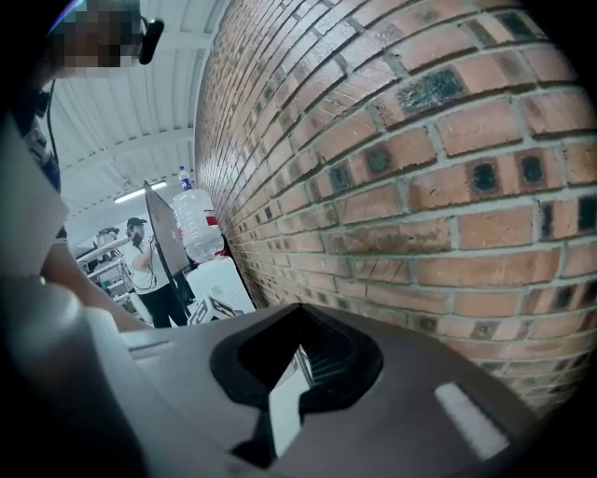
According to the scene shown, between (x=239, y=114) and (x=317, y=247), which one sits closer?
(x=317, y=247)

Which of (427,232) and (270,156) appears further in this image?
(270,156)

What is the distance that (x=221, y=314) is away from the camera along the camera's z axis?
0.177 m

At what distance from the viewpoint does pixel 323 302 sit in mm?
413

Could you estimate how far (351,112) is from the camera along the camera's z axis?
0.176 meters

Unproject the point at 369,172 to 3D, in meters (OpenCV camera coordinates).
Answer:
(0.105, -0.096, 0.196)

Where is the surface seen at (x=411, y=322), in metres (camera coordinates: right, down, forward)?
(0.214, 0.171, 0.209)

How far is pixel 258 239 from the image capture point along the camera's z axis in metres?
0.635

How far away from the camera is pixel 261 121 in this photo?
1.106 feet

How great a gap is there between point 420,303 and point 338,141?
0.316 m

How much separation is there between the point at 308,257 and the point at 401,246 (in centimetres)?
24.2

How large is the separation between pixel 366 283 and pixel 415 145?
25.5 cm

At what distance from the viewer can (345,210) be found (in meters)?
0.253

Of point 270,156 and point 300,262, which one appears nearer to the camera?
point 270,156

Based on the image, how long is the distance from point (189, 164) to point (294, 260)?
3551mm

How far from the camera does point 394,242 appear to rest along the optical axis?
203 millimetres

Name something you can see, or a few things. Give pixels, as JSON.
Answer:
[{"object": "person", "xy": [149, 271]}]

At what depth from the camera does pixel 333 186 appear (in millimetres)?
255
